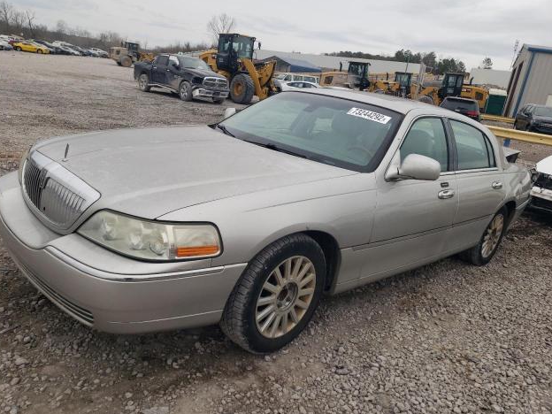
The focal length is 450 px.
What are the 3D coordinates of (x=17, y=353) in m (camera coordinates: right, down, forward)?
(-1.37, 0.78, 2.40)

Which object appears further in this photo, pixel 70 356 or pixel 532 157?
pixel 532 157

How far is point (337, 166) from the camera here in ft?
9.74

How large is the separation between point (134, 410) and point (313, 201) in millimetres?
1403

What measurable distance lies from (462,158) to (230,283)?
250 cm

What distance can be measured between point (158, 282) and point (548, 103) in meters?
35.2

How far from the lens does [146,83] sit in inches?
747

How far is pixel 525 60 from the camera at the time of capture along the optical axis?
31.6 metres

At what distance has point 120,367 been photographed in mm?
2408

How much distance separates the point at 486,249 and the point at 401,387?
2.50 metres

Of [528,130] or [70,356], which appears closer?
[70,356]

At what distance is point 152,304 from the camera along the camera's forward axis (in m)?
2.08

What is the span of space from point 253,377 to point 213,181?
1.10 metres

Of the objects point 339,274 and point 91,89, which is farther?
point 91,89

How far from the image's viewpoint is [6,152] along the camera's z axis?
6.32m

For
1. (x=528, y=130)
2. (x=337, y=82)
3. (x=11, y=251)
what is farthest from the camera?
(x=337, y=82)

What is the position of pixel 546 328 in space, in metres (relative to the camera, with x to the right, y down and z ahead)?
(2.12, 0.95, 3.53)

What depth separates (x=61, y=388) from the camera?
7.25 ft

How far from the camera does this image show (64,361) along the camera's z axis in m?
2.40

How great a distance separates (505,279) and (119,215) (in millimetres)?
3843

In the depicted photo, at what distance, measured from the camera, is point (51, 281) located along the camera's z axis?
2203 mm

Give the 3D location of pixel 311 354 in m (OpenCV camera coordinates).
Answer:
(0.22, 0.90, 2.77)

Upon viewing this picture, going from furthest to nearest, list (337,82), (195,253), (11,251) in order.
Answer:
(337,82)
(11,251)
(195,253)
